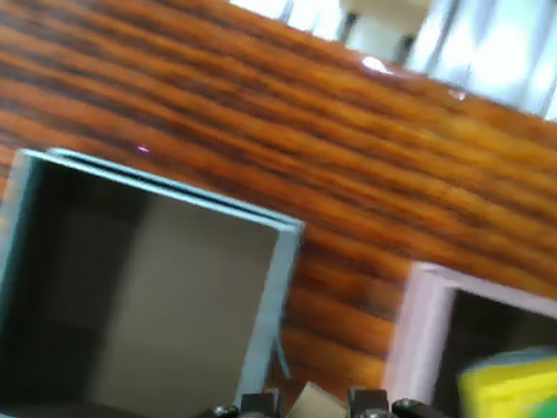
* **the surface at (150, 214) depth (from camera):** 41.4 cm
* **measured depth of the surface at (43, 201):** 40.7 cm
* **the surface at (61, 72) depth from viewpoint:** 42.9 cm
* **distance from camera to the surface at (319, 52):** 41.8 cm
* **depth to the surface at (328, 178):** 41.5 cm
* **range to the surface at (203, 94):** 42.3 cm
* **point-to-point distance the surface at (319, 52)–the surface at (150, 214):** 14.9 cm
